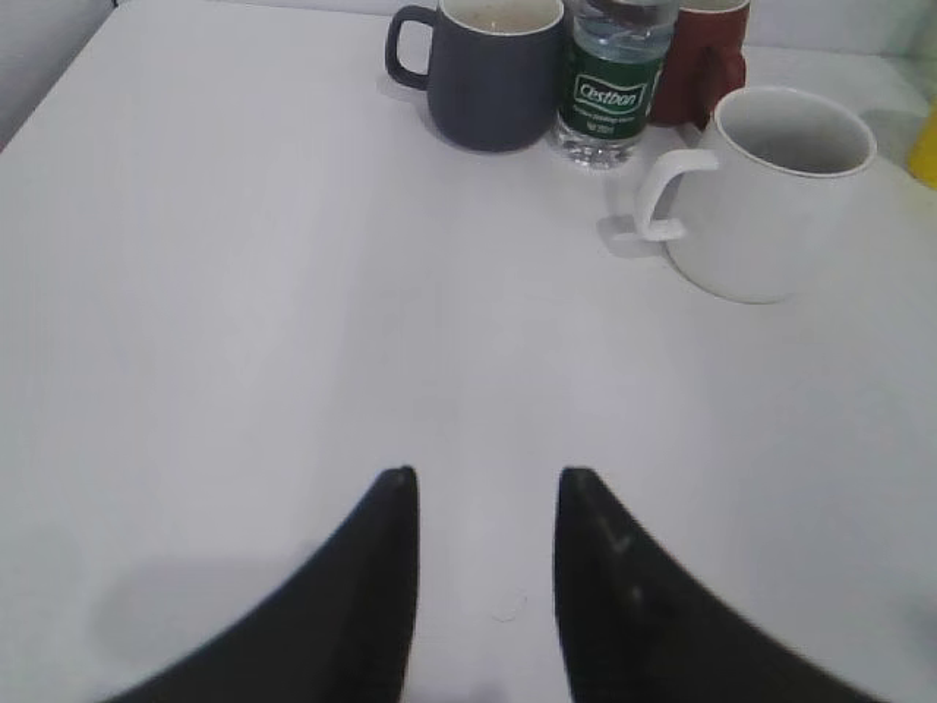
the white cup at pixel column 785, row 153 distance to camera: 415 mm
required jaw opening for the white cup at pixel column 785, row 153: 86 mm
nearer item, the handle at pixel column 678, row 161 vs the yellow paper cup at pixel column 923, row 161: the handle
